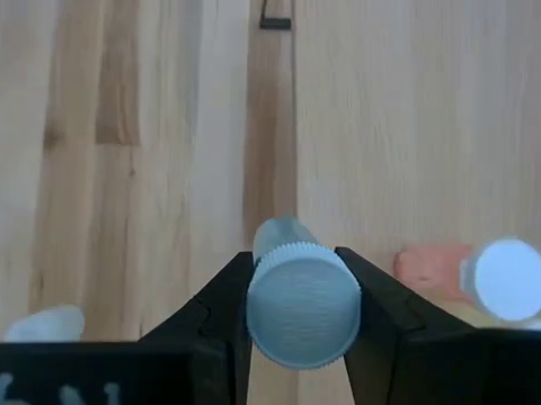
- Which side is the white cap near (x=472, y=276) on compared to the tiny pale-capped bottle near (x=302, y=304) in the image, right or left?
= right
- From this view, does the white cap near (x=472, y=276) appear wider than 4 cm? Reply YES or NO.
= NO
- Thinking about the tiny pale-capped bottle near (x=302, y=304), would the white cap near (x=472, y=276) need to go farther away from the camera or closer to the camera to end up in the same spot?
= closer
